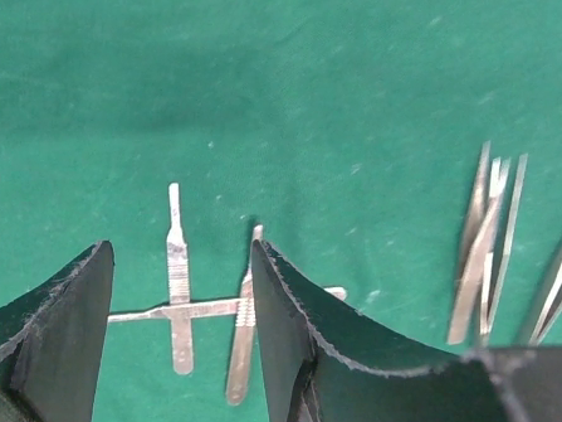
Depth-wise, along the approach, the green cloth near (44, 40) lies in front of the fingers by 3 in.
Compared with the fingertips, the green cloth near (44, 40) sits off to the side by 2 in left.
